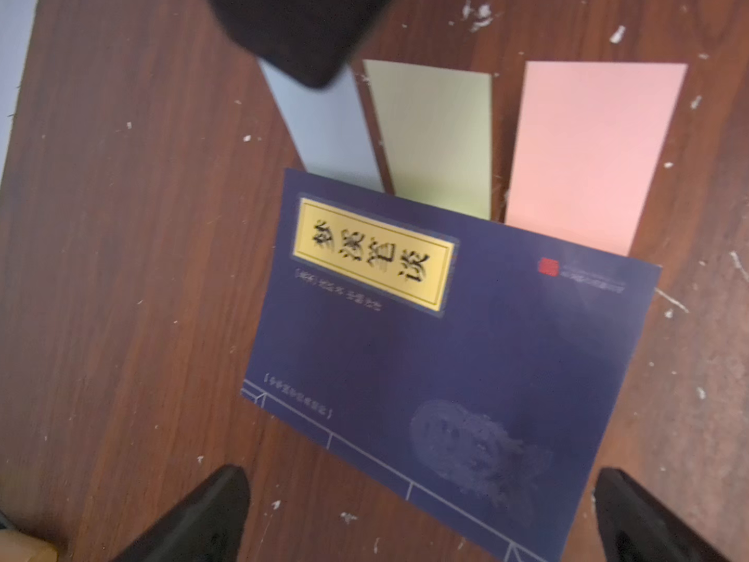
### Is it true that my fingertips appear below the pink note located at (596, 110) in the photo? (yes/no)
Yes.

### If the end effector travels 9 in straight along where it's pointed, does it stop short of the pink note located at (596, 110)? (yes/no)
No.

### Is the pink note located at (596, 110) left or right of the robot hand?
right

